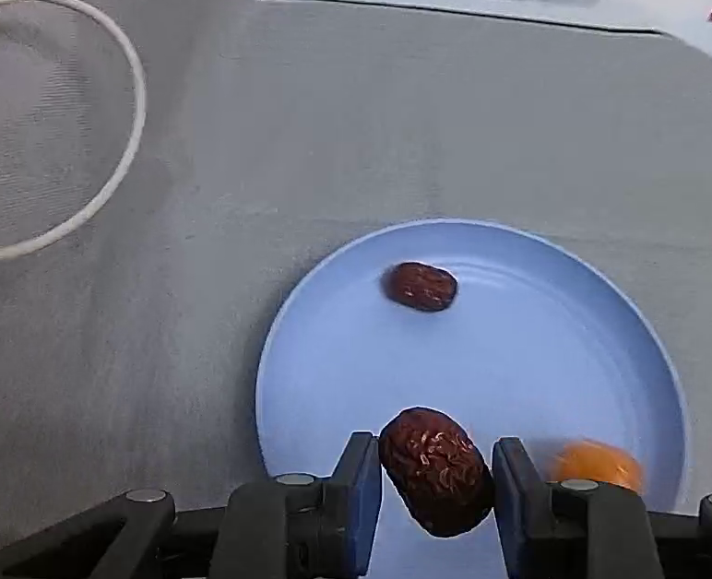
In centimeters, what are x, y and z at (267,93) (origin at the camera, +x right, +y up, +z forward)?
(-5.5, 11.7, 40.0)

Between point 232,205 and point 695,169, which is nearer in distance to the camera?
point 232,205

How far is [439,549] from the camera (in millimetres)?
267

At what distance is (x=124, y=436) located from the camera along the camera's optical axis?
25.3 centimetres

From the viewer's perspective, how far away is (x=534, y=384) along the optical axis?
312mm

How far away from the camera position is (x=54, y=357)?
22.5 cm

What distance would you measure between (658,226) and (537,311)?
11.8 centimetres

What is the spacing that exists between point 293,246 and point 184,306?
6.6cm

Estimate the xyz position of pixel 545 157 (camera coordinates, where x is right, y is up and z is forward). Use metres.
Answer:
(0.116, 0.082, 0.406)

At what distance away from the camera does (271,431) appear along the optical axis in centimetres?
27.1

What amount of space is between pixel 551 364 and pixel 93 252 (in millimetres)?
212

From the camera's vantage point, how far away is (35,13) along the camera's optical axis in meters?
0.216

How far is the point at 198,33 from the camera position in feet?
1.220

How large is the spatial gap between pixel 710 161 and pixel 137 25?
0.373 meters

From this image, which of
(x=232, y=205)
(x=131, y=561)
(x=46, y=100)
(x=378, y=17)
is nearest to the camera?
(x=131, y=561)

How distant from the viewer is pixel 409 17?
46.6cm

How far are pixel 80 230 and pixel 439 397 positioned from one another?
16.9cm

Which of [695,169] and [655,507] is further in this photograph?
[695,169]

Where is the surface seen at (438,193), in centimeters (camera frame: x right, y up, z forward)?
(4.6, 5.4, 38.0)

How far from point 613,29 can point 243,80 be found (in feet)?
0.962

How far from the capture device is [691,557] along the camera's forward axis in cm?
8.5

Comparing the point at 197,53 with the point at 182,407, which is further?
the point at 197,53

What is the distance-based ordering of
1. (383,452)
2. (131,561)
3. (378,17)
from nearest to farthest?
(131,561)
(383,452)
(378,17)
